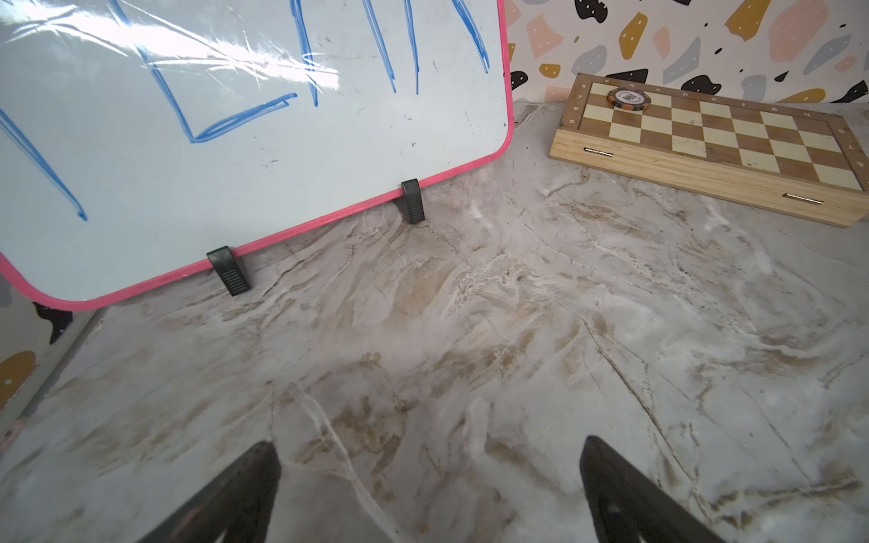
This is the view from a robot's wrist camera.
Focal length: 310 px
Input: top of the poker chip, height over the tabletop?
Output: Its top is 3.4 cm up.
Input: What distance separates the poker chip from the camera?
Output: About 29.7 cm from the camera.
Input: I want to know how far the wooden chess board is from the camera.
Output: Its depth is about 26.7 cm.
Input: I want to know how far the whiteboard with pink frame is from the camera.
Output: About 16.9 cm from the camera.
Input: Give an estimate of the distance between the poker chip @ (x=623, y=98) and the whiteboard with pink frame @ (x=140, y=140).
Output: Straight line: 38.2 cm.
